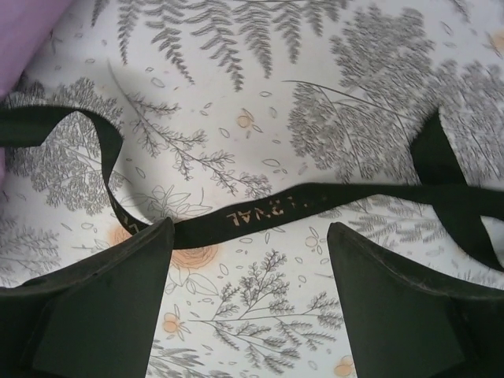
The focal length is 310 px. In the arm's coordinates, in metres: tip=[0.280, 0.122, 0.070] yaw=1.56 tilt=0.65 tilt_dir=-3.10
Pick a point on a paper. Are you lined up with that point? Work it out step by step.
Paper: pixel (24, 32)
Going straight down, the gripper lands at: (255, 196)
Offset right in the image ≈ -0.120 m
Offset up in the image ≈ 0.095 m
Image right, in the arm's axes = (cos(yaw), sin(yaw)) = (cos(1.56), sin(1.56)) = (0.011, 1.000)
Image up, in the arm's axes = (-sin(yaw), cos(yaw)) = (-1.000, 0.011)
Move = offset right · image right + offset up · image up = -0.120 · (0.011, 1.000) + 0.095 · (-1.000, 0.011) = (-0.096, -0.119) m
Goal = tip + move = (0.280, 0.122) + (-0.096, -0.119) = (0.184, 0.003) m
Length of the move = √((-0.096)² + (-0.119)²) = 0.153 m
Lined up (within 0.02 m)? 0.153 ≥ 0.02, so no
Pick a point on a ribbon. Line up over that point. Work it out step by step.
Ribbon: pixel (260, 209)
Going straight down, the gripper lands at: (255, 196)
Offset right in the image ≈ 0.004 m
Offset up in the image ≈ -0.010 m
Image right, in the arm's axes = (cos(yaw), sin(yaw)) = (cos(1.56), sin(1.56)) = (0.011, 1.000)
Image up, in the arm's axes = (-sin(yaw), cos(yaw)) = (-1.000, 0.011)
Move = offset right · image right + offset up · image up = 0.004 · (0.011, 1.000) + (-0.010) · (-1.000, 0.011) = (0.010, 0.004) m
Goal = tip + move = (0.280, 0.122) + (0.010, 0.004) = (0.290, 0.126) m
Length of the move = √(0.010² + 0.004²) = 0.011 m
Lined up already (within 0.02 m)? 0.011 < 0.02, so yes
